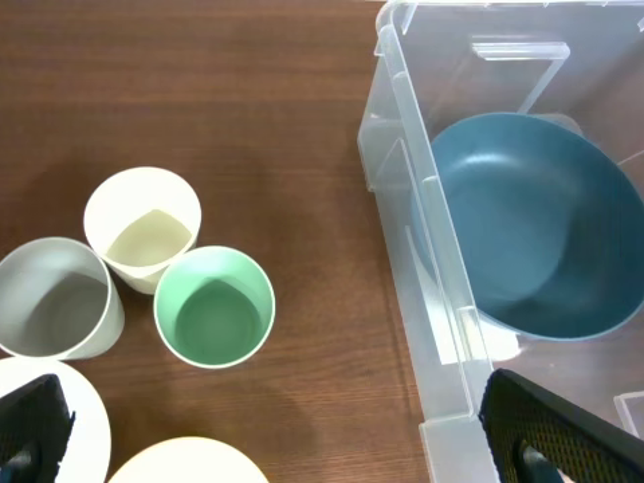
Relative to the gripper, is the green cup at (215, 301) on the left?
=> Yes
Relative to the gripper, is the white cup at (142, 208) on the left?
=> Yes
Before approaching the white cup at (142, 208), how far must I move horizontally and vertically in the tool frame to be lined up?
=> Left: 4.2 inches, then down: 2.1 inches
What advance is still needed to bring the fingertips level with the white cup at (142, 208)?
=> Roughly 9.7 inches
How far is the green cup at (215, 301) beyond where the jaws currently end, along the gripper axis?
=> Roughly 8.9 inches
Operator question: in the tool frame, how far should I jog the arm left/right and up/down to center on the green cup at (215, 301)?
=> Left: 2.0 inches, then down: 5.0 inches
